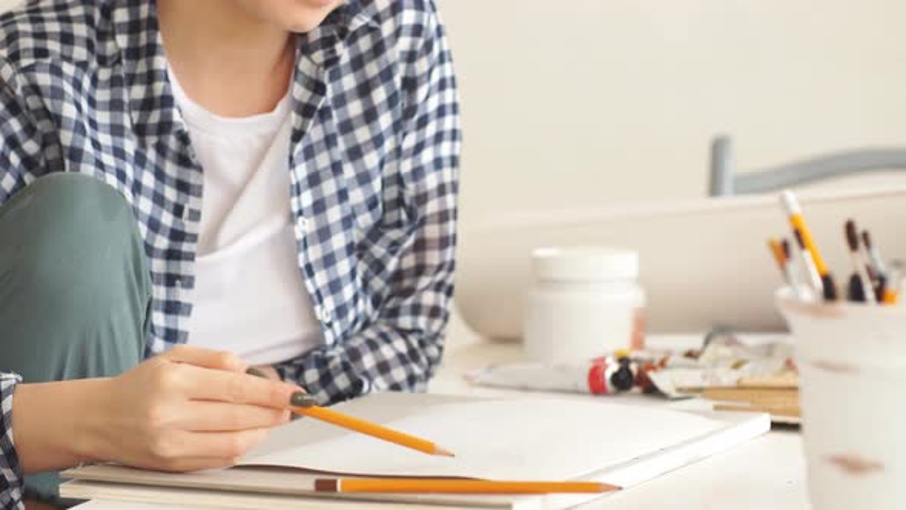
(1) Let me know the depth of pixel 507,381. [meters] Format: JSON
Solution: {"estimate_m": 1.72}
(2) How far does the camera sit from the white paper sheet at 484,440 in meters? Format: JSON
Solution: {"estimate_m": 1.29}
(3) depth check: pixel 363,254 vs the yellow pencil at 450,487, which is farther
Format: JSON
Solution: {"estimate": "pixel 363,254"}
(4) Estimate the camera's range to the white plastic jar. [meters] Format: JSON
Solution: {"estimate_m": 1.77}
